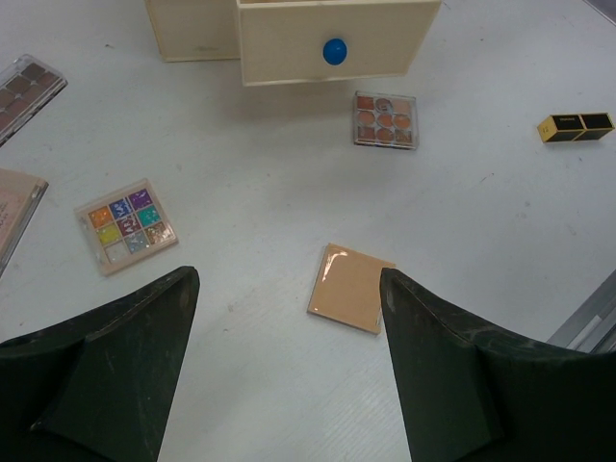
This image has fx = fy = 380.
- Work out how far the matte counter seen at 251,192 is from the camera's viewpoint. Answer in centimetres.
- 37.6 cm
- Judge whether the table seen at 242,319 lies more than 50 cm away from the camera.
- No
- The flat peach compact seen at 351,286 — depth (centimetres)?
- 34.6 cm
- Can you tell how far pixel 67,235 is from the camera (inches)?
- 13.5 in
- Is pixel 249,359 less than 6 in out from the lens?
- No
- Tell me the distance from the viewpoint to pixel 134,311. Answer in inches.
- 3.8 in
